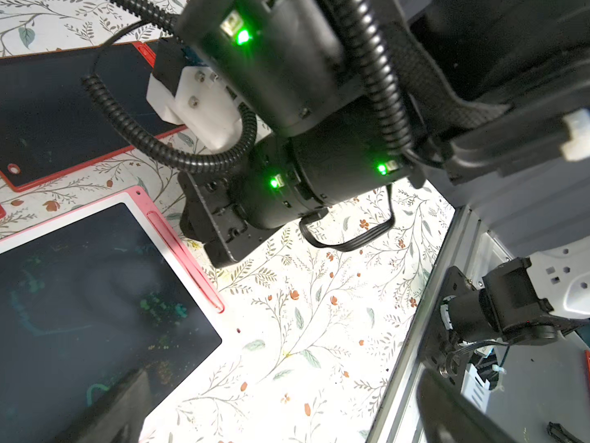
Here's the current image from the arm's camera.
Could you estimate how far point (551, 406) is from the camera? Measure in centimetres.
Approximately 46.3 centimetres
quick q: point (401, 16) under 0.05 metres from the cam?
Nope
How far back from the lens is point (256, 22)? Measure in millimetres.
Approximately 85 millimetres
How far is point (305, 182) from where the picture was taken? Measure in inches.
Approximately 5.8 inches
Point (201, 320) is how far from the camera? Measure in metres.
Approximately 0.258 metres
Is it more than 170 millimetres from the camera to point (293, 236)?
Yep
